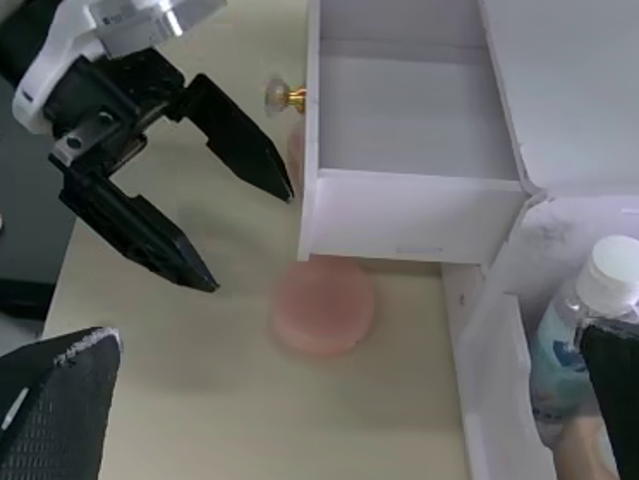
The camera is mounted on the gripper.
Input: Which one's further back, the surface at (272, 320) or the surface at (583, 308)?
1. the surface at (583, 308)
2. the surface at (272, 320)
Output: 2.
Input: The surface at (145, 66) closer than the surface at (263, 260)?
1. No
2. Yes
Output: 2.
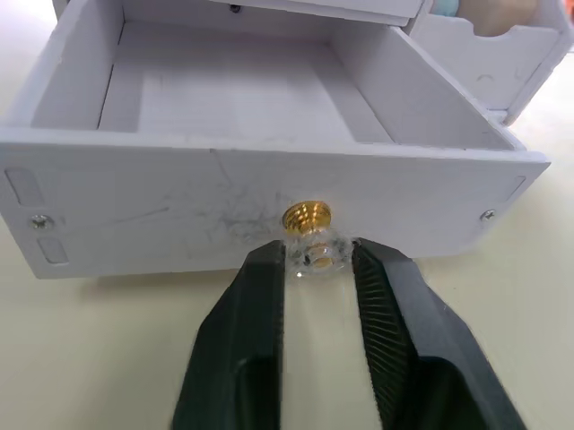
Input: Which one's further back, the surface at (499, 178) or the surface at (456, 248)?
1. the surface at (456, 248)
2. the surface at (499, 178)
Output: 1.
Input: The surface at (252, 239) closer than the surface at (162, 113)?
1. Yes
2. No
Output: 1.
